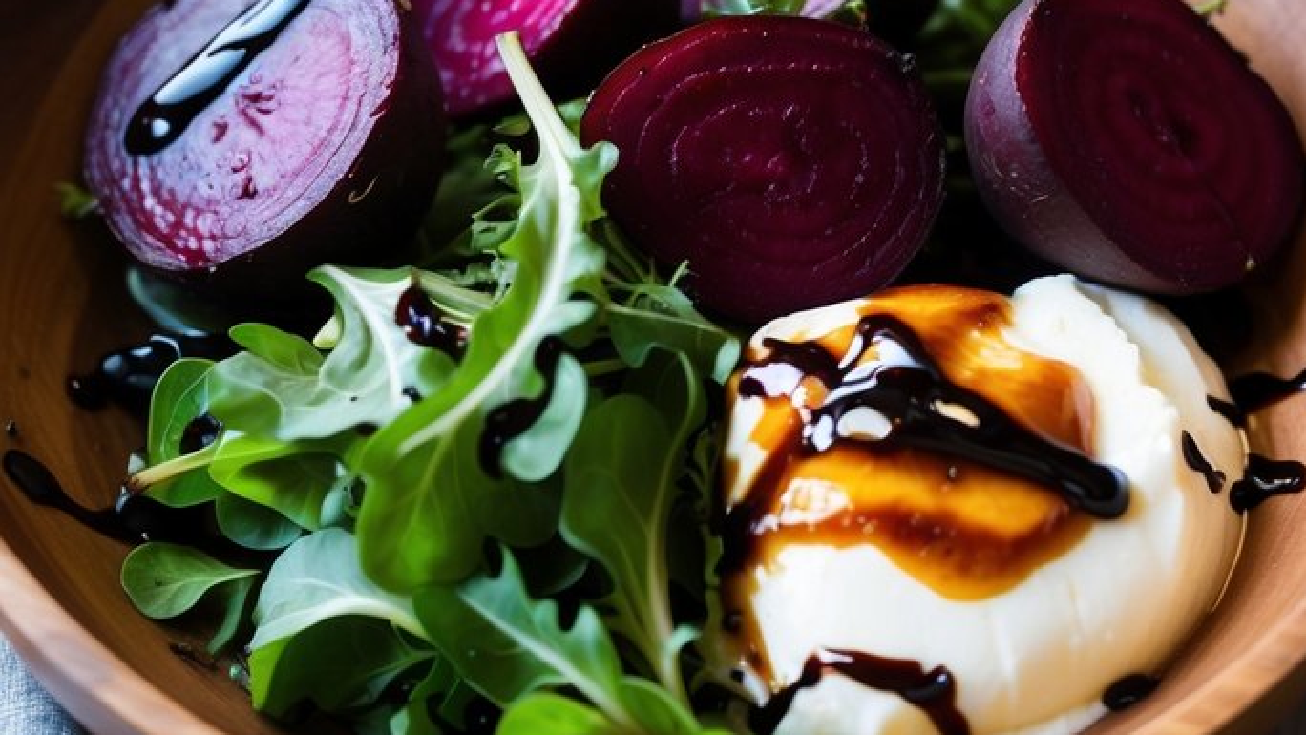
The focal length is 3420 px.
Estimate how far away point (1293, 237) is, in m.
0.589
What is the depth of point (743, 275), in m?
0.562
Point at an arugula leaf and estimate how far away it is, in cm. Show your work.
Position in the image: (493, 375)
Edges: (409, 588), (581, 147)
Apparent size = √((581 - 409)² + (588 - 147)²) = 473 px
Physical size ≈ 7.1 cm
Distance from the camera = focal length · physical size / apparent size = 3420 · 7.1 / 473 = 51.3 cm
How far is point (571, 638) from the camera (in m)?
0.508
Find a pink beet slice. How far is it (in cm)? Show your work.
Position in the image: (270, 123)
Edges: (117, 237), (409, 16)
Apparent size = √((409 - 117)² + (237 - 16)²) = 366 px
Physical size ≈ 6.1 cm
Distance from the camera = focal length · physical size / apparent size = 3420 · 6.1 / 366 = 57.0 cm
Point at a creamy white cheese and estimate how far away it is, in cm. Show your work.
Position in the image: (1026, 619)
Edges: (776, 730), (1221, 396)
Apparent size = √((1221 - 776)² + (730 - 396)²) = 556 px
Physical size ≈ 8.6 cm
Distance from the camera = focal length · physical size / apparent size = 3420 · 8.6 / 556 = 52.9 cm
